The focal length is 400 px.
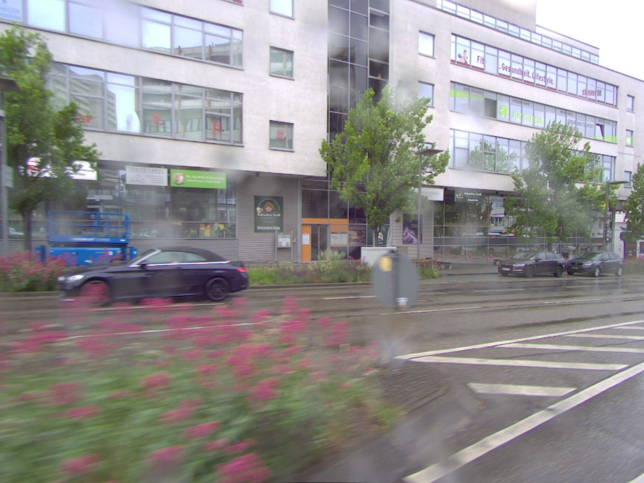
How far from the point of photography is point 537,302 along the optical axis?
1084cm

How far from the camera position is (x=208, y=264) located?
34.5 feet

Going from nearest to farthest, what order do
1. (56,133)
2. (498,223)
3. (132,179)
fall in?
(56,133) → (132,179) → (498,223)

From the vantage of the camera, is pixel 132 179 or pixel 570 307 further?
pixel 132 179

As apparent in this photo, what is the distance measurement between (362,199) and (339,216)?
444cm

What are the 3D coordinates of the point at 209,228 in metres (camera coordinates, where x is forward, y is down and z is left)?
(24.27, -0.76, 6.91)

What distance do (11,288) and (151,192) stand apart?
1258cm

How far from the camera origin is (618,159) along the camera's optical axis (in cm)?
4229

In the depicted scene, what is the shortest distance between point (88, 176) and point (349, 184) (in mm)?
14072

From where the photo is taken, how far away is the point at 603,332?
6999mm

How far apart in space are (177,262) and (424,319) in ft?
20.7

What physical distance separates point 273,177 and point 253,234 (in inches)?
150

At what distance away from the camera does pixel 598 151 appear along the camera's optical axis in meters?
40.5

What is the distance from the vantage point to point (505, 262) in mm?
22384

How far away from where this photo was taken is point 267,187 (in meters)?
25.9

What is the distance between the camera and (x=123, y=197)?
22.1 metres

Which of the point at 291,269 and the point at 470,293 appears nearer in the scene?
the point at 470,293

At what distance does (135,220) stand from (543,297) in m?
20.3

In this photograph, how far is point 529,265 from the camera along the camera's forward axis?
2221 cm

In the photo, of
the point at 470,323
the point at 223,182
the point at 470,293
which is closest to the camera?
the point at 470,323

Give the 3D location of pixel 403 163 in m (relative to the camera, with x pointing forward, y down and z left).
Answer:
(21.59, -4.08, -4.44)

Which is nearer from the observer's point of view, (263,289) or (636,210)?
(263,289)

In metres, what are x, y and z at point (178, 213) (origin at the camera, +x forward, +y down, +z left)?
(23.37, -1.58, 8.42)
